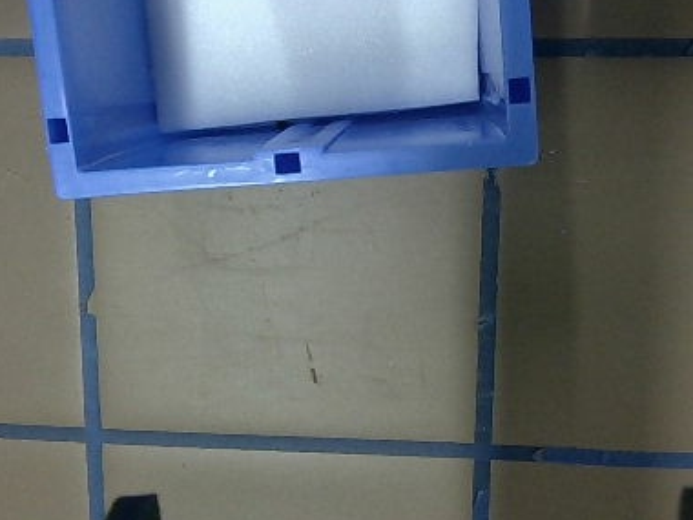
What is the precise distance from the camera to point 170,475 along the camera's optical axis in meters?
0.546

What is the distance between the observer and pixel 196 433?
53.7 cm

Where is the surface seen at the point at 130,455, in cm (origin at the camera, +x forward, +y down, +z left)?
(54.6, 12.4, 13.7)

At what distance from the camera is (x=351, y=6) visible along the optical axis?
43.0 centimetres

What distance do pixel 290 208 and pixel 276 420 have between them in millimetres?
134

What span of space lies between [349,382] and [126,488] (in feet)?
0.535

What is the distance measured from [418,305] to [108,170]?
214 millimetres

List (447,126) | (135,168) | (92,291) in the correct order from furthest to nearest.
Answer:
(92,291) → (447,126) → (135,168)

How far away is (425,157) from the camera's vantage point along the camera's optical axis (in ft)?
1.107

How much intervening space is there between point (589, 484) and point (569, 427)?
38 millimetres

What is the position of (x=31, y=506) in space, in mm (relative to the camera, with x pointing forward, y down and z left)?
(563, 160, 205)

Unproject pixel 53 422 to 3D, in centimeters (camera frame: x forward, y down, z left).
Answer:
(54.6, 10.3, 18.7)

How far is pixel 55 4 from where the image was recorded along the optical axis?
0.345 meters

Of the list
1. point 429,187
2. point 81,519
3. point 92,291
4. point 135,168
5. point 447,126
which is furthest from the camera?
point 81,519

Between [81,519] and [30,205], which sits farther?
[81,519]

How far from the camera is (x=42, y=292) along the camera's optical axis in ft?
1.725

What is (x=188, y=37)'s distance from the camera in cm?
44.1

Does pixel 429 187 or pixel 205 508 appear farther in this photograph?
pixel 205 508

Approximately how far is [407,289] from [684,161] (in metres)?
0.172

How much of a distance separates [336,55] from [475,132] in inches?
4.16

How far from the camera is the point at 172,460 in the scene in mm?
544

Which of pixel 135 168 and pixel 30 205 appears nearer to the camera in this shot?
pixel 135 168

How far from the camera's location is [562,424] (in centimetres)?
51.0
